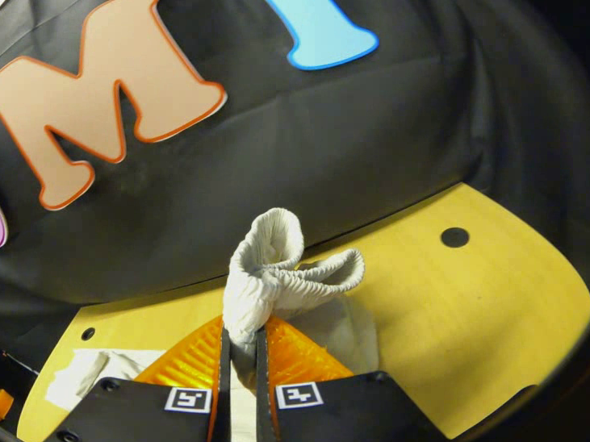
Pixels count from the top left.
the spot at pixel (x=274, y=129) range from camera - 284 millimeters
measured depth of the spot at pixel (x=191, y=373) - 67 millimeters
the spot at pixel (x=195, y=385) camera range - 60 millimeters
distance the spot at pixel (x=202, y=362) to the spot at pixel (x=185, y=372) - 9 millimeters
the spot at pixel (x=228, y=155)-the spot at pixel (x=185, y=372) closer to camera - the spot at pixel (x=185, y=372)
the spot at pixel (x=228, y=155) → the spot at pixel (x=274, y=129) length - 65 millimeters
